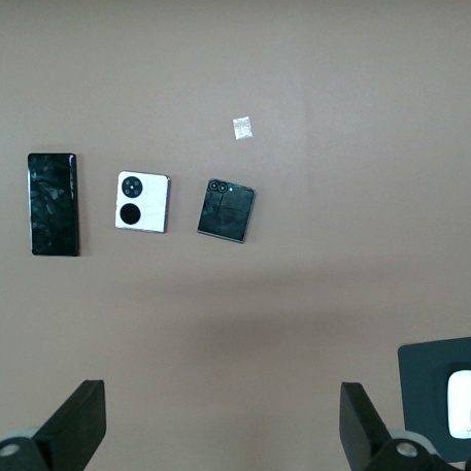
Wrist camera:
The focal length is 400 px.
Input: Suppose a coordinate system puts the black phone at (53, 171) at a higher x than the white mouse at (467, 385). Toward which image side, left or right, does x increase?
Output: left
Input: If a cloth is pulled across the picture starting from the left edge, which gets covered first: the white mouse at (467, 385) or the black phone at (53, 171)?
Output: the black phone
